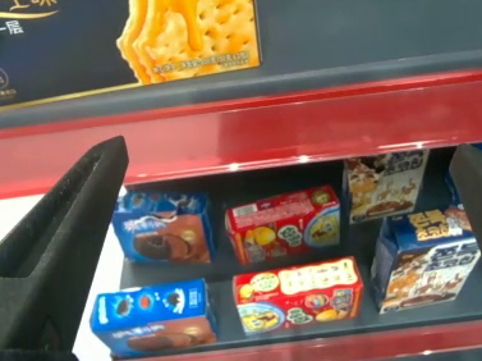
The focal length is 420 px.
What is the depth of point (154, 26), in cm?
21.0
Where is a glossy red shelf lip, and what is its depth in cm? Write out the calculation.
Position in the image: (441, 109)
Endpoints: (253, 97), (262, 167)
Size in pixels = √((262 - 253)² + (167 - 97)²) = 71 px
Physical size ≈ 3.9 cm
Distance from the camera = focal length · physical size / size in pixels = 420 · 3.9 / 71 = 23.1 cm
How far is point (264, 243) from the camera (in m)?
0.547
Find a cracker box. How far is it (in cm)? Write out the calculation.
Position in the image: (294, 296)
Endpoints: (237, 306), (362, 286)
Size in pixels = √((362 - 237)² + (306 - 286)²) = 127 px
Physical size ≈ 14.1 cm
Distance from the camera = focal length · physical size / size in pixels = 420 · 14.1 / 127 = 46.6 cm
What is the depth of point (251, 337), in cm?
50.3
